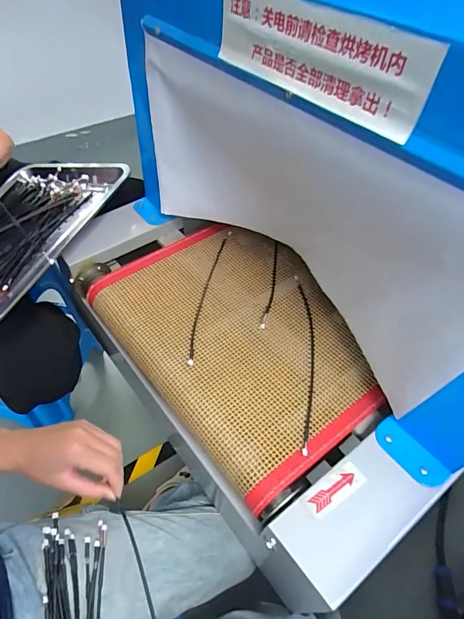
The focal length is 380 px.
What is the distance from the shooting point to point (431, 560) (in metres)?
0.835

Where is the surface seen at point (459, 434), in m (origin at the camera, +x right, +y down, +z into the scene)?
(0.220, 0.123, 0.383)

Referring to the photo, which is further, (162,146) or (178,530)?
(162,146)

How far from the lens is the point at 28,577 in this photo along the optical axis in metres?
0.369

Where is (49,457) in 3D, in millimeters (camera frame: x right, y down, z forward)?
(-172, 139, 336)

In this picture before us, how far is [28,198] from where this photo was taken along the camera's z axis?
69.1cm

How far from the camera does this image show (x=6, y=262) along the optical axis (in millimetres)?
578

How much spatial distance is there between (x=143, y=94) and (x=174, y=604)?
2.332 ft

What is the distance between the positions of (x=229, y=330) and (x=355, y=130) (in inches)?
11.61

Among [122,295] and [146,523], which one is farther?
[122,295]

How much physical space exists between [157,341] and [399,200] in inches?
13.33

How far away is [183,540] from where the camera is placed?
0.470 meters

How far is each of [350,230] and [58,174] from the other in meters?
0.578

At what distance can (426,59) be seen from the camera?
26.4cm

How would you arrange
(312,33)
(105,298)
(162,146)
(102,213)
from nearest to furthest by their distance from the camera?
(312,33), (105,298), (162,146), (102,213)

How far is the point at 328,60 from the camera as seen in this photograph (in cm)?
31.5

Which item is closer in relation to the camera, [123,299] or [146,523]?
[146,523]

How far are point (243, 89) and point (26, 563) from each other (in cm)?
54.8

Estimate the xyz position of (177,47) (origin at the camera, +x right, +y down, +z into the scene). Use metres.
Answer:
(-0.067, -0.309, 0.468)

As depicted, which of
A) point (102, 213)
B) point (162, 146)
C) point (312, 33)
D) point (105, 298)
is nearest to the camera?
point (312, 33)

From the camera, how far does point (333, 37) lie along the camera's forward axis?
0.305 meters

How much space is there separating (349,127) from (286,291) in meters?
0.287

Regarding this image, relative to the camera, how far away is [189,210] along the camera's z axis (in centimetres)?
61.5
